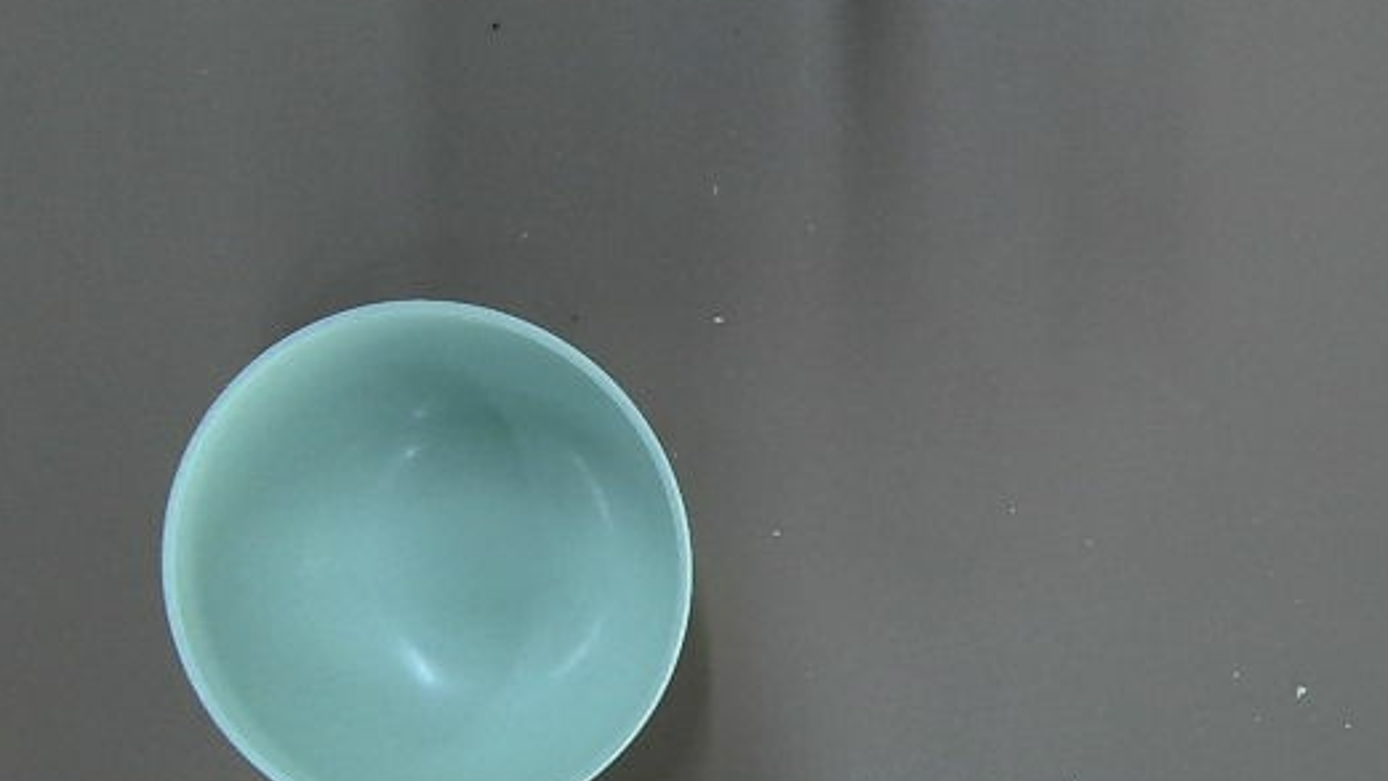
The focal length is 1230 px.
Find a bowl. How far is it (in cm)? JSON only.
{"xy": [430, 563], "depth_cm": 36.1}
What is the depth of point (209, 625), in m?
0.32
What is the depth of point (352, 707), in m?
0.35
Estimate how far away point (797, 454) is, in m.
0.36
